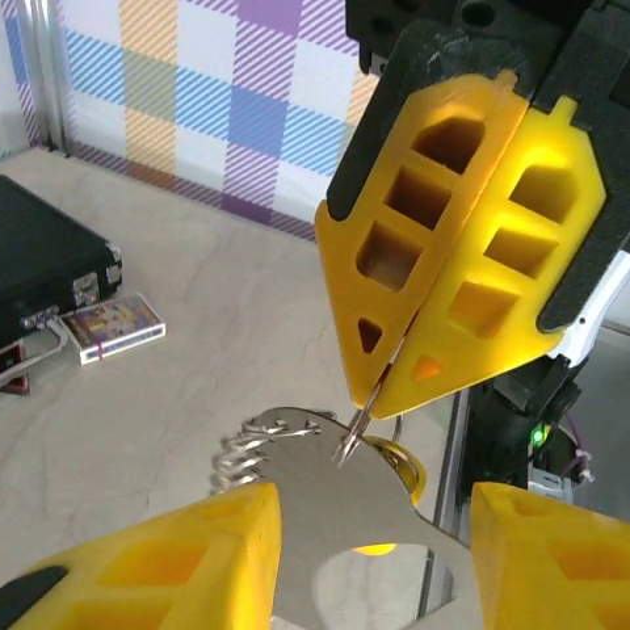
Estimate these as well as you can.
Which side of the small printed card at (110, 327) would you tap to send it away from the middle of the picture, left or right?
Answer: right
To slide the black case at (32, 265) to the horizontal centre of the photo, which way should it move, right or left?
Answer: right
Rotating the image by a half turn, which half holds the black case at (32, 265), left or right?
Answer: right
